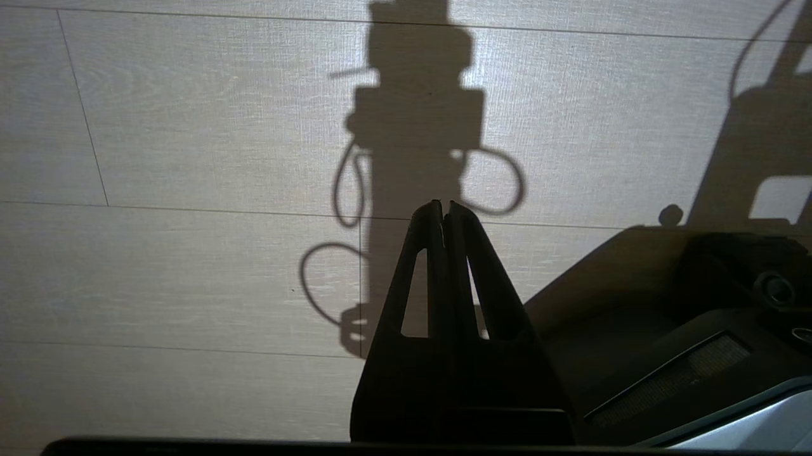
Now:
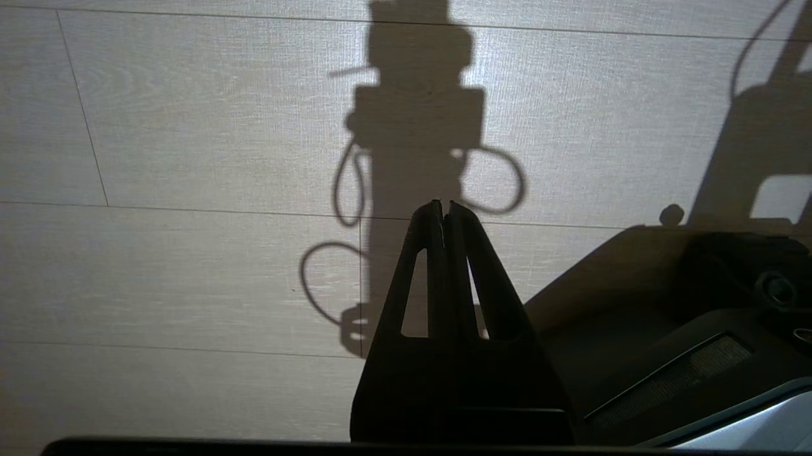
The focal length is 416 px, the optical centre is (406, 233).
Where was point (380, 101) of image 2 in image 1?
[380, 102]
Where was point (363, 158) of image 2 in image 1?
[363, 158]
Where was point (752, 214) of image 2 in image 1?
[751, 214]
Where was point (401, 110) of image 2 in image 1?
[401, 110]
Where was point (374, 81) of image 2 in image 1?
[374, 81]
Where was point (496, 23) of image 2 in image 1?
[495, 24]
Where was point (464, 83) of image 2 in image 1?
[464, 84]
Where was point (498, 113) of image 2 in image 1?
[498, 114]
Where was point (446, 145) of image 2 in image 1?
[446, 146]
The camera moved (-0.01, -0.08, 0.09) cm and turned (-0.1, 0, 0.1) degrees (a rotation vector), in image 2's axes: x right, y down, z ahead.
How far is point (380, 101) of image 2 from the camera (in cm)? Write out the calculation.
Match in image 1: (380, 102)
Lens distortion: small
With the camera's turn undone = (380, 102) rotated by (0.1, 0, -0.1) degrees = (380, 101)
Disparity in x = 380 - 380 = 0 px, too small to triangulate
Depth by eye ~ 41.3 cm
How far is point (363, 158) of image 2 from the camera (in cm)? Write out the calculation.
Match in image 1: (363, 158)
Lens distortion: small
With the camera's turn undone = (363, 158) rotated by (0.1, 0, -0.1) degrees = (363, 157)
Disparity in y = 157 - 158 = -1 px, too small to triangulate
Depth by eye ~ 43.6 cm
